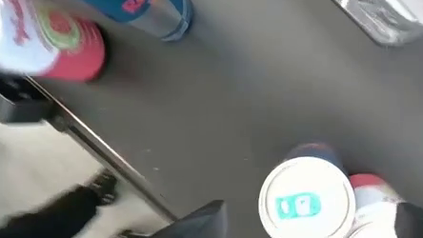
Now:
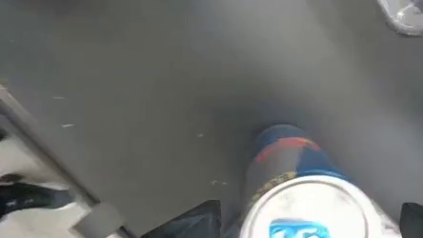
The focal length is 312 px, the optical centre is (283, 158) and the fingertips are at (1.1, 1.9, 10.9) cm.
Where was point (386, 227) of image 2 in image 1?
[388, 200]
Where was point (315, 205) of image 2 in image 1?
[305, 179]
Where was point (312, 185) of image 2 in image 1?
[300, 165]
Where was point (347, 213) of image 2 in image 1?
[330, 182]
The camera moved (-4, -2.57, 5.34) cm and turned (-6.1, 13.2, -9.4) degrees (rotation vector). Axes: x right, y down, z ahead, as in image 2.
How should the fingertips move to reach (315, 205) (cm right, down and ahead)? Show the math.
Same point in image 1: (305, 179)
Lens distortion: small
With the camera's turn undone = (305, 179) rotated by (6.1, -13.2, 9.4) degrees = (232, 143)
Shift in x = 232 - 315 = -83 px
Pixels from centre = 232 - 283 = -51 px
Depth = (focal length × move right - pixels from centre × move ahead) / shift = (312 × (-4) - (-51) × 5.34) / (-83) = (-1248 - (-272.34)) / (-83) = -975.66 / (-83) = 11.8 cm
Right of the camera = (x - centre x) × depth / focal length = (315 - 283) × 11.8 / 312 = 1.2 cm
Down from the camera = (y - centre y) × depth / focal length = (205 - 158) × 11.8 / 312 = 1.8 cm
From the fingertips = (right, down, depth) - fingertips = (1.2, 1.8, 11.8) - (1.1, 1.9, 10.9) = (0.1, -0.1, 0.9) cm
Would the fingertips close on that exact spot? maybe
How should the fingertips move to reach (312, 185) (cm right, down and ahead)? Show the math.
Same point in image 1: (300, 165)
Lens distortion: small
With the camera's turn undone = (300, 165) rotated by (6.1, -13.2, 9.4) degrees = (229, 128)
Shift in x = 229 - 312 = -83 px
Pixels from centre = 229 - 283 = -54 px
Depth = (focal length × move right - pixels from centre × move ahead) / shift = (312 × (-4) - (-54) × 5.34) / (-83) = (-1248 - (-288.36)) / (-83) = -959.64 / (-83) = 11.6 cm
Right of the camera = (x - centre x) × depth / focal length = (312 - 283) × 11.6 / 312 = 1.1 cm
Down from the camera = (y - centre y) × depth / focal length = (185 - 158) × 11.6 / 312 = 1.0 cm
From the fingertips = (right, down, depth) - fingertips = (1.1, 1.0, 11.6) - (1.1, 1.9, 10.9) = (0.0, -0.9, 0.7) cm
Would the fingertips close on that exact spot? maybe
